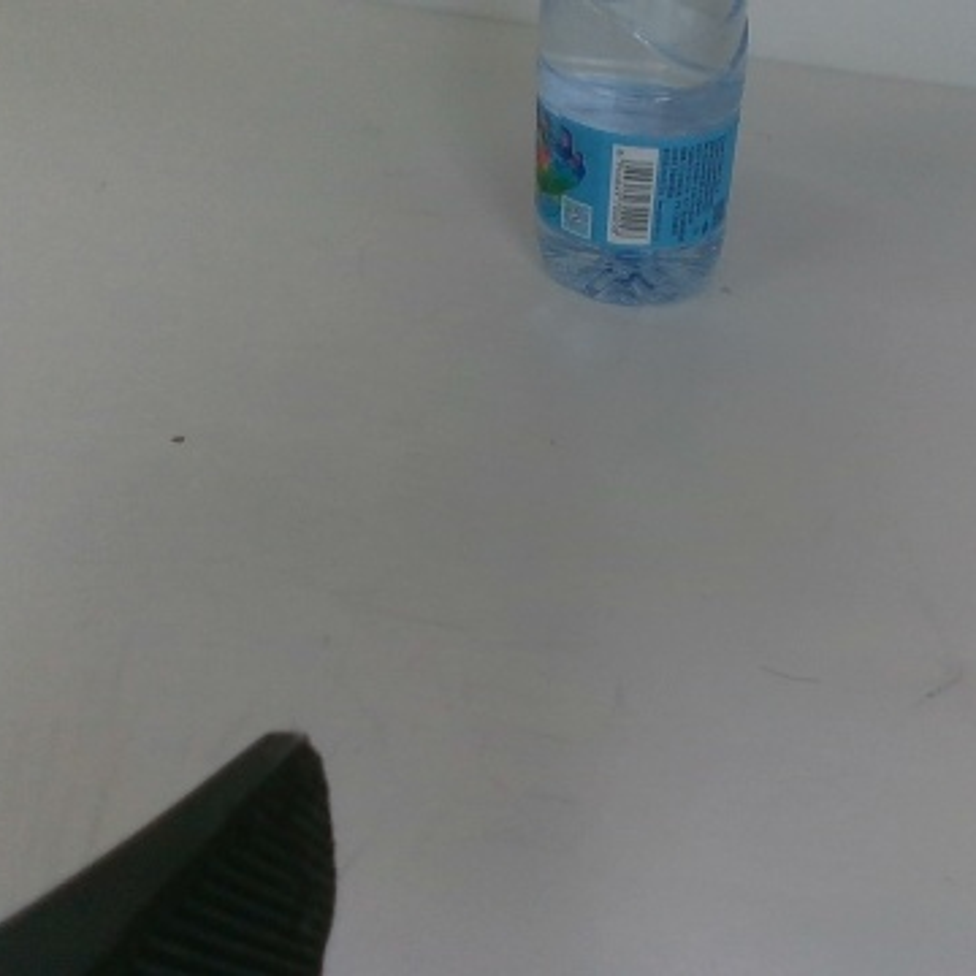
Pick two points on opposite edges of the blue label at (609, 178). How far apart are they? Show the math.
Real size ≈ 6.1 cm
Edge pixels: (537, 174), (731, 185)
Apparent size = √((731 − 537)² + (185 − 174)²) = 194 px
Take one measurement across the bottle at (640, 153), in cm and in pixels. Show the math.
Real size ≈ 6.0 cm
Edge pixels: (538, 153), (733, 153)
Apparent size = 733 − 538 = 195 px
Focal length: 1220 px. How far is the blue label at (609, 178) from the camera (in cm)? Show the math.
Distance from the camera = focal length × real size / apparent size = 1220 × 6.1 / 194 = 38.4 cm
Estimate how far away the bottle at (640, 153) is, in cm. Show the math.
Distance from the camera = focal length × real size / apparent size = 1220 × 6.0 / 195 = 37.5 cm
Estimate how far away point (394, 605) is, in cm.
29.7
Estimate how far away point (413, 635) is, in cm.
29.0
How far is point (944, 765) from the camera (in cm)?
27.6
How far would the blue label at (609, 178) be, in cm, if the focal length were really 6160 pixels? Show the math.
Distance from the camera = focal length × real size / apparent size = 6160 × 6.1 / 194 = 193.7 cm
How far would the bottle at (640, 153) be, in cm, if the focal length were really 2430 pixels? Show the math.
Distance from the camera = focal length × real size / apparent size = 2430 × 6.0 / 195 = 74.8 cm
